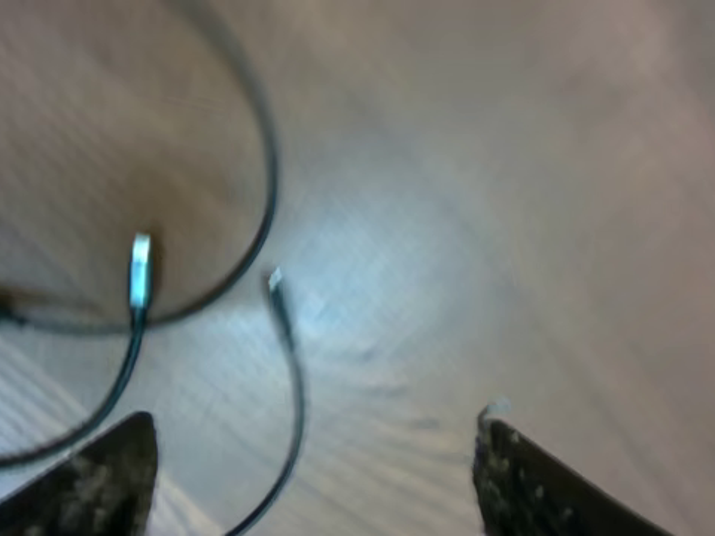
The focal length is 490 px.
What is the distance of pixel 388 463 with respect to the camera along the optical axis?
0.28 m

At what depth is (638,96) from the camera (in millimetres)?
292

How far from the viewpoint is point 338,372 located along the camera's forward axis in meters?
0.26

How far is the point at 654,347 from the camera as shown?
0.33 meters

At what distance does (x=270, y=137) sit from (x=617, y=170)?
20.5cm

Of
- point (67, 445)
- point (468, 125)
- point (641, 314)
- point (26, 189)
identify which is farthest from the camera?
point (641, 314)

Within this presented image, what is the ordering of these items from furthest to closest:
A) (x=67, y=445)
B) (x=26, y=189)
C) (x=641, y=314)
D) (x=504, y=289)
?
(x=641, y=314), (x=504, y=289), (x=67, y=445), (x=26, y=189)

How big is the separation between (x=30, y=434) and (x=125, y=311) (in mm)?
73

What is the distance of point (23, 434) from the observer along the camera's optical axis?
0.704ft

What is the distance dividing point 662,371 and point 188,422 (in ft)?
0.98

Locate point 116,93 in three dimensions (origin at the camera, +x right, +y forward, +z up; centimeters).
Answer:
(-10.7, 20.7, 7.8)

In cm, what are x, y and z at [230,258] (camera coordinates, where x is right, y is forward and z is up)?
(-6.3, 23.3, 0.5)

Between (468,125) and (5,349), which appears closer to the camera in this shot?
(5,349)

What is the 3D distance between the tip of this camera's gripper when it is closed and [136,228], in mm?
163

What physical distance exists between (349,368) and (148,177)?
140 millimetres

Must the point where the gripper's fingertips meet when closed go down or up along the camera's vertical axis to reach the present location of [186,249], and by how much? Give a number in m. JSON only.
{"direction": "up", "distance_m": 0.043}

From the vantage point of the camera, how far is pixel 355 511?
0.903 ft

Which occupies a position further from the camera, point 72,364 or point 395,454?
point 395,454

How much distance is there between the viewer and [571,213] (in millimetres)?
290

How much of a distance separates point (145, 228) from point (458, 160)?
163 mm

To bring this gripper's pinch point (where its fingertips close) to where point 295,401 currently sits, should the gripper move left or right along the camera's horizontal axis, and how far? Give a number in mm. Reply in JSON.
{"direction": "left", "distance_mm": 25}

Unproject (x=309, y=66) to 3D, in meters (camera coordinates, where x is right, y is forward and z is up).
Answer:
(-0.024, 0.231, 0.097)

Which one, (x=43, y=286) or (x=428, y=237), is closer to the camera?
(x=43, y=286)

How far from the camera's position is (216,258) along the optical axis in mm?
231

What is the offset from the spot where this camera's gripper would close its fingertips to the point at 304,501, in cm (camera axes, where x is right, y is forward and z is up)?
(-2.1, 17.0, -9.5)

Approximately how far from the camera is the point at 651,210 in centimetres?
30.7

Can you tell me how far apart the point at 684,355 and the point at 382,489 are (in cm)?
22.0
